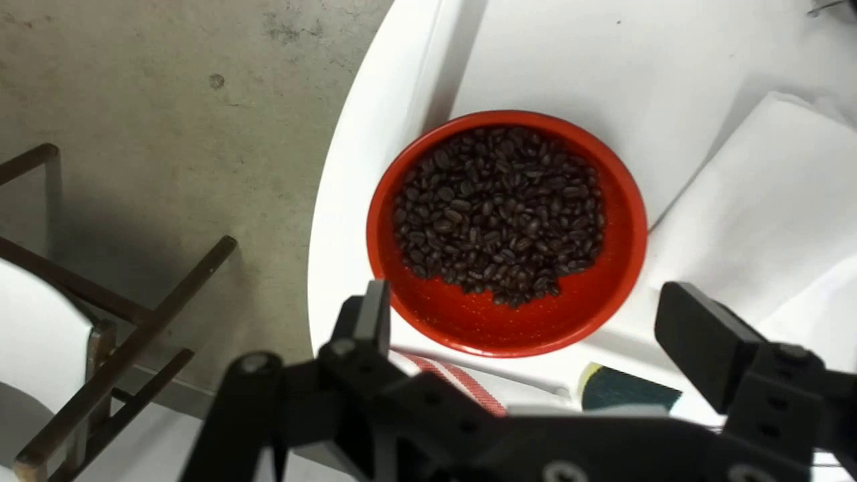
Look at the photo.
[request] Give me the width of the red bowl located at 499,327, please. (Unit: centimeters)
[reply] 16.4 centimeters or so.
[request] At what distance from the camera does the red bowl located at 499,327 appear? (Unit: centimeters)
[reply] Depth: 33.5 centimeters.
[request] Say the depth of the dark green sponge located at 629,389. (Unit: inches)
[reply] 14.6 inches from the camera.
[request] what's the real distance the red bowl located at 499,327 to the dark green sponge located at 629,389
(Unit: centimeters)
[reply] Close to 12.1 centimeters.
